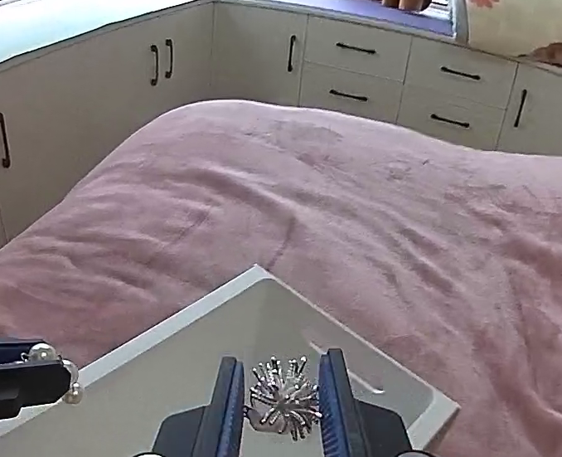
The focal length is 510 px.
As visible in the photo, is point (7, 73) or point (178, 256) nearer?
point (178, 256)

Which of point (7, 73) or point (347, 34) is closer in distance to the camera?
point (7, 73)

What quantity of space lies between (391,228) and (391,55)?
3.793ft

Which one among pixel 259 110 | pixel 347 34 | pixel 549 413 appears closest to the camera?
pixel 549 413

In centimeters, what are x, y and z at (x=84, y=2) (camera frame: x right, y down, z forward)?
(-64.6, -74.6, 147.7)

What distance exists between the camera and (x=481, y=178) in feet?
2.268

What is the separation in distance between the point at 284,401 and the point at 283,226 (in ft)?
1.542

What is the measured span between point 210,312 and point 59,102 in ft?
3.211

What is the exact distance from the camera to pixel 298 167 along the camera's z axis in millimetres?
686

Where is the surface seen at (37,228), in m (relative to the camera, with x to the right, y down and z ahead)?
(-0.295, -0.001, 0.569)

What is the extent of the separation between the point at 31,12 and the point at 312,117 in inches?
42.70

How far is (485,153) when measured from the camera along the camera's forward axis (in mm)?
758

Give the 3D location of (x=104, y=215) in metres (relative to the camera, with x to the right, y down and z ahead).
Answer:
(-0.209, -0.016, 0.581)

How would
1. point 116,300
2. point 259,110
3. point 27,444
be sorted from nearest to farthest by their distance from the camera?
point 27,444, point 116,300, point 259,110

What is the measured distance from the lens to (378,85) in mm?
1646

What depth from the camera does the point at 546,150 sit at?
5.021 ft

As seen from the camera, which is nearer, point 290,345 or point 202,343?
point 202,343

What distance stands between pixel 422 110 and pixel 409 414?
4.791ft

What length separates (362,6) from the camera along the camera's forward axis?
173.4 centimetres

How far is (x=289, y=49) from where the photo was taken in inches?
66.85

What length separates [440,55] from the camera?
4.993 feet

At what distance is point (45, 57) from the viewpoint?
1.021m

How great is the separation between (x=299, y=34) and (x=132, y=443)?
5.116 ft
